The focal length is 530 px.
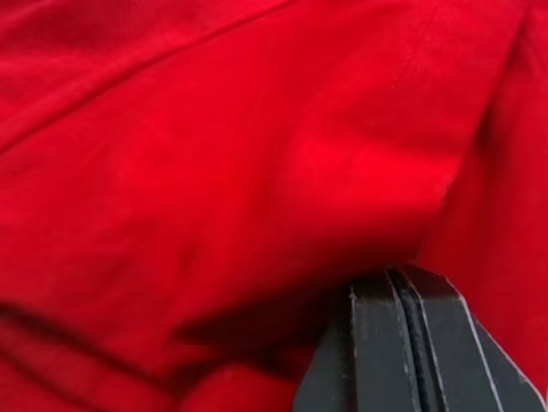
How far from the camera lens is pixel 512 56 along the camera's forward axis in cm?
11.5

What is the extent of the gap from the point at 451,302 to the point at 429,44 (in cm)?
5.7

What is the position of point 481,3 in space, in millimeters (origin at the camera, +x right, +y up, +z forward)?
(45, 44, 112)

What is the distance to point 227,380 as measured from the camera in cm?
8.3

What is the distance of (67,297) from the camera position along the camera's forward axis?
9.8 cm

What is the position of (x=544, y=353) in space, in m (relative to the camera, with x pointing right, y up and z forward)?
(0.047, -0.026, 0.086)

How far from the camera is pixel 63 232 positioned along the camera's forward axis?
4.24 inches

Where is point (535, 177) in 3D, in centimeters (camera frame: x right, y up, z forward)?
(5.1, 0.6, 9.9)

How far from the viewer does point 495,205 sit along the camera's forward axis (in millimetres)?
98

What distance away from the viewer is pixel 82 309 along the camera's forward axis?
9.7 cm

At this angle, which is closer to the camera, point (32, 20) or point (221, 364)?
point (221, 364)

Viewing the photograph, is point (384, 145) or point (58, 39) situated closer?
point (384, 145)

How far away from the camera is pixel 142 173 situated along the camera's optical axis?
0.113 m

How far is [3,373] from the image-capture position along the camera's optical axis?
96 mm

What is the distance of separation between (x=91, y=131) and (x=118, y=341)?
0.057 metres

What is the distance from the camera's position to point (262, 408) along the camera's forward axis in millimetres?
79

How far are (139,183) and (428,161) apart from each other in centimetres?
5.8

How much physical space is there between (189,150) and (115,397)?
5.2 cm

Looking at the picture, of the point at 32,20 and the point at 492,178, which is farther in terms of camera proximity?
the point at 32,20
